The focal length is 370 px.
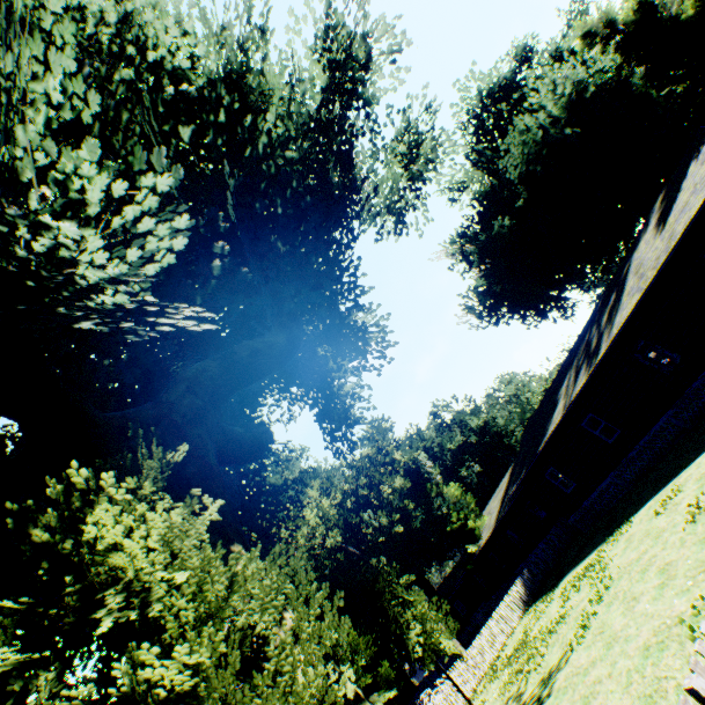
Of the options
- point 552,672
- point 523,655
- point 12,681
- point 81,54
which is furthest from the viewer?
point 523,655

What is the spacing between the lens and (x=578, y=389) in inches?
745

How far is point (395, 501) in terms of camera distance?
1554 inches

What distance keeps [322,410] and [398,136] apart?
1703cm

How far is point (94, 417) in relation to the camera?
37.6 feet

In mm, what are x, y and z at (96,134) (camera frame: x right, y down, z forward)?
(-8537, -7247, 12288)

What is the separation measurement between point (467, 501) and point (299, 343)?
109ft

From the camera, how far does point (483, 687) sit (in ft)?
59.9

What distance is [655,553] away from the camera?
33.5ft

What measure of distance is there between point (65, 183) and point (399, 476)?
3938 centimetres

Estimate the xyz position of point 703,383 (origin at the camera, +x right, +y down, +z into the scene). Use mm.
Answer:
(15096, 1348, 16147)

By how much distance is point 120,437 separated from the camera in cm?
1174

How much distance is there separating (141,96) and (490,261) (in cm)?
2743

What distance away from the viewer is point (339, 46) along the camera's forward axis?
17686 millimetres

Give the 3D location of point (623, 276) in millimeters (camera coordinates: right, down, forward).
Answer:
(13899, -3927, 19252)

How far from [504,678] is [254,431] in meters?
15.1

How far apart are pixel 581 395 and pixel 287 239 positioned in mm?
17325

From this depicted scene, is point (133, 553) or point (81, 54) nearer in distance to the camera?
point (133, 553)

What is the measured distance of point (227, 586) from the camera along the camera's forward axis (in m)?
4.92

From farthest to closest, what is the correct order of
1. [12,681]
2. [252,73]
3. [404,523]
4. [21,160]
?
[404,523], [252,73], [21,160], [12,681]

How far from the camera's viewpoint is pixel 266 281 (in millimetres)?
19615

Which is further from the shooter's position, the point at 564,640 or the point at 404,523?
the point at 404,523

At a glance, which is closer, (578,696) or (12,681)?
(12,681)
